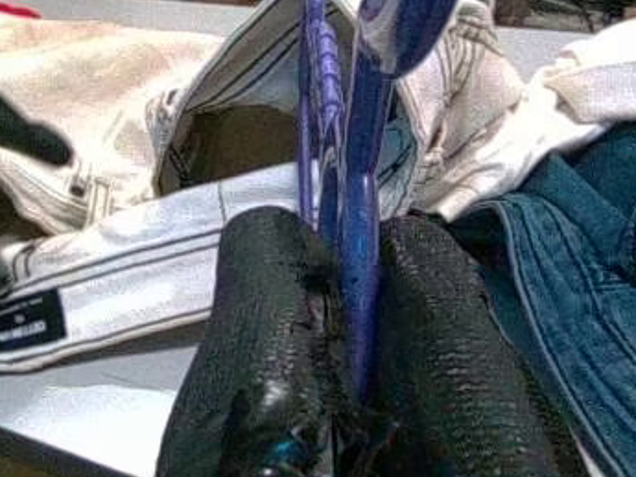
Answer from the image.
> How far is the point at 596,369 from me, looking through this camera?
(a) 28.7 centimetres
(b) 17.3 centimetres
a
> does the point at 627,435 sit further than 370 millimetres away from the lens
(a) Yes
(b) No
b
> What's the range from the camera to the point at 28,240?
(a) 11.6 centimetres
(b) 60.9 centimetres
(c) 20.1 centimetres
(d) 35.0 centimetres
d
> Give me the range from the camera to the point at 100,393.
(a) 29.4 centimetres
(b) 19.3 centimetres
a
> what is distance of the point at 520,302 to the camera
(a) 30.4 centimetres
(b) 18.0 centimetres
a
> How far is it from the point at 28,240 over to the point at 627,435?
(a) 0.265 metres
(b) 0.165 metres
a
